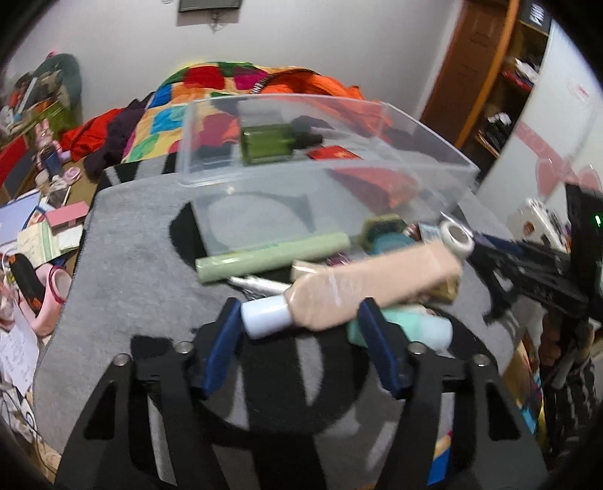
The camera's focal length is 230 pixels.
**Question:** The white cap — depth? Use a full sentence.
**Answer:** The camera is separated from the white cap by 4.4 inches.

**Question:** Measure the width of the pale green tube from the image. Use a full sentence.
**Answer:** The true width of the pale green tube is 0.7 inches.

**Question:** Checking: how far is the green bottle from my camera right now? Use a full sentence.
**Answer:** Looking through the camera, the green bottle is about 8.6 inches away.

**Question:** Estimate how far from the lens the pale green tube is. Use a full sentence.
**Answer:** The distance from the camera to the pale green tube is 5.9 inches.

